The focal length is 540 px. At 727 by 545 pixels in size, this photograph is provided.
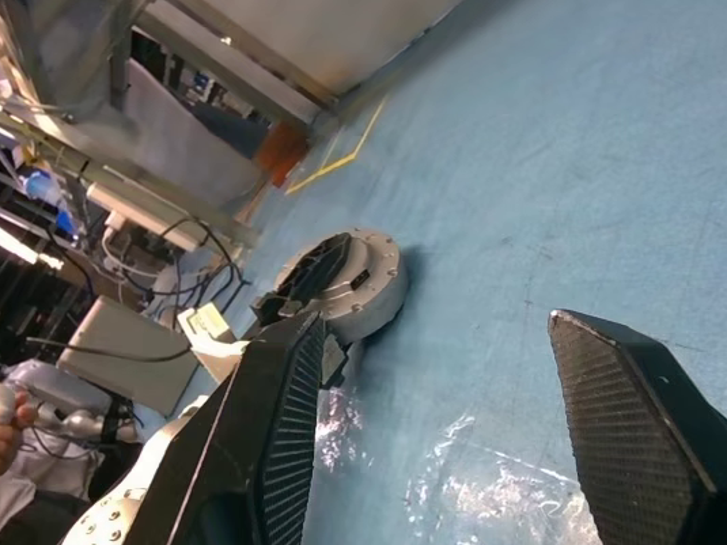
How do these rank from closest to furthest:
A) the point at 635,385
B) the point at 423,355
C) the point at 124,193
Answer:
1. the point at 635,385
2. the point at 423,355
3. the point at 124,193

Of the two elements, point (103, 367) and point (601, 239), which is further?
point (103, 367)

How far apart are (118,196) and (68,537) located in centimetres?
62.3

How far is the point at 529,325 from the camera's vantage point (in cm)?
25.4

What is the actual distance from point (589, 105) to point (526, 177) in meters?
0.053

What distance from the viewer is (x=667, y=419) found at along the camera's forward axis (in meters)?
0.066

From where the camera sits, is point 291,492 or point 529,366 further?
point 529,366

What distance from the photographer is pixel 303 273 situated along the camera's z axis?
358 mm

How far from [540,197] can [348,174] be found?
0.393m

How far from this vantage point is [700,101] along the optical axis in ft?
0.750

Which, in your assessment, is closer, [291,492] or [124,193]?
[291,492]

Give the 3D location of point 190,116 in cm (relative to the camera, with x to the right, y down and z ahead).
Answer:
(-33.9, -30.7, 105.2)

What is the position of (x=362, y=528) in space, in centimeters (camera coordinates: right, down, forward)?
(-0.1, 13.3, 27.8)

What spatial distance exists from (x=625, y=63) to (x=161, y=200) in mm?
704

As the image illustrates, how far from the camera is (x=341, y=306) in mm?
342

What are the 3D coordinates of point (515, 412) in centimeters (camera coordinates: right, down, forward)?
(6.6, 6.1, 23.3)

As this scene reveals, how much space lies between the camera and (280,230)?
0.825 metres

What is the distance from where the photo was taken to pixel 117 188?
0.810 metres

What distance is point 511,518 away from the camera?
8.04 inches

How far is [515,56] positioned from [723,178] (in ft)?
0.853

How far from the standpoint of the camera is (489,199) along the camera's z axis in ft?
1.121

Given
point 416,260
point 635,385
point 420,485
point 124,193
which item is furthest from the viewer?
point 124,193

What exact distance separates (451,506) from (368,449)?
3.28 inches
